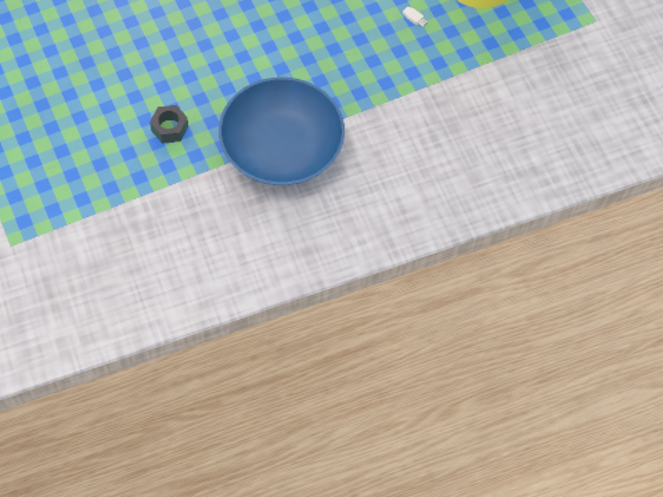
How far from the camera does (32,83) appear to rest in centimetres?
123.4

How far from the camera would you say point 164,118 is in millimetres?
1215

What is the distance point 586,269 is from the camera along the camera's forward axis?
6.417 ft

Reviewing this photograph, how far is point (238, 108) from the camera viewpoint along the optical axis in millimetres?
1208

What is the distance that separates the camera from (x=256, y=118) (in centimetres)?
121.9

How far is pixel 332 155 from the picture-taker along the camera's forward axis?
1183 mm

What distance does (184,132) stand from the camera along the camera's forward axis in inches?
47.71

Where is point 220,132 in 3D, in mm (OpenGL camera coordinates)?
(-105, 111, -1182)

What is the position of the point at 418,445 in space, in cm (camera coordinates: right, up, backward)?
(12.4, -28.2, -181.9)

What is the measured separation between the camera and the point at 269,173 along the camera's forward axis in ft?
3.908

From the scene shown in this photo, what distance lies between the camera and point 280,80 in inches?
47.74
